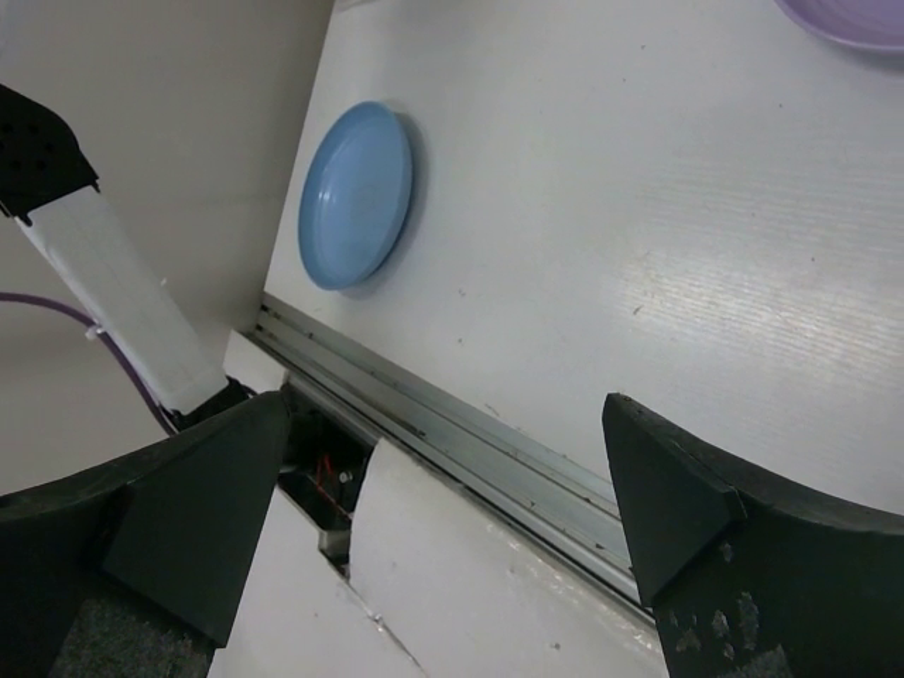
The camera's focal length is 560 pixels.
Q: Looking at the gripper, is the purple plate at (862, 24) off to its left or its right?
A: right
Q: How much more forward travel do the fingers need to be level with the purple plate in centimetres?
A: 21.7cm
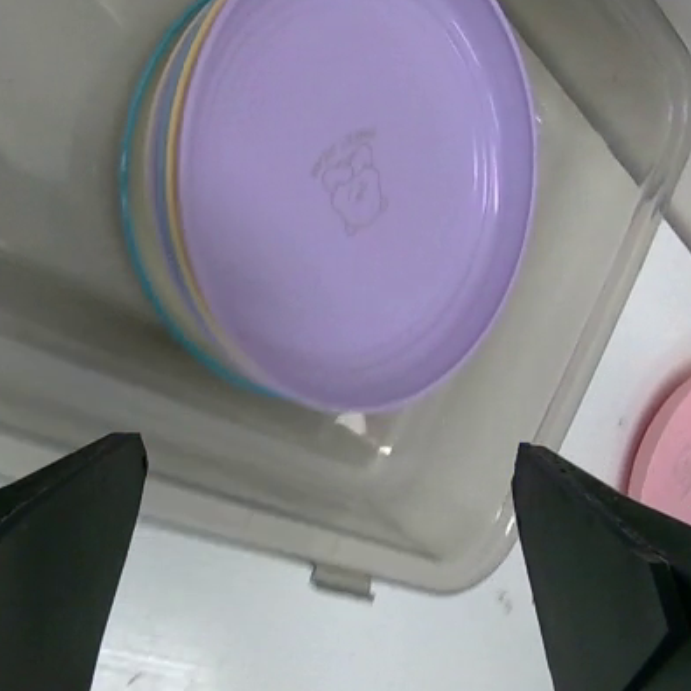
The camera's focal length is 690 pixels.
Q: How much more forward travel do the fingers need to be level with the purple plate at (357, 151) in centimetres?
A: 17.9cm
